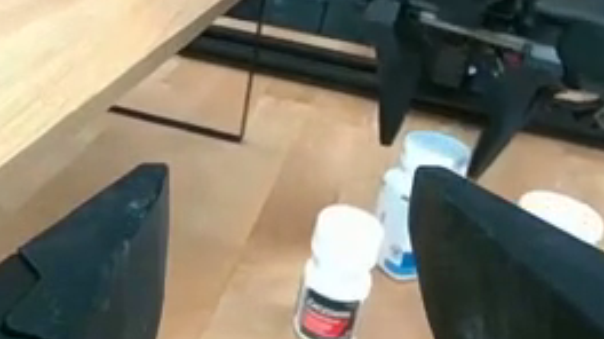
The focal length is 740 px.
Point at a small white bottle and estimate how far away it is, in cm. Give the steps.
Location: (348, 230)
Edge pixels: (304, 270), (368, 286)
Size in the image = √((368 − 304)² + (286 − 270)²) = 66 px
Physical size ≈ 3.3 cm
Distance from the camera = focal length × physical size ÷ size in the image = 740 × 3.3 ÷ 66 = 37.0 cm
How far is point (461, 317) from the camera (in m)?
0.087
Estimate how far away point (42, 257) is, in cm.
7.5
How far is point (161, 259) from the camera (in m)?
0.097
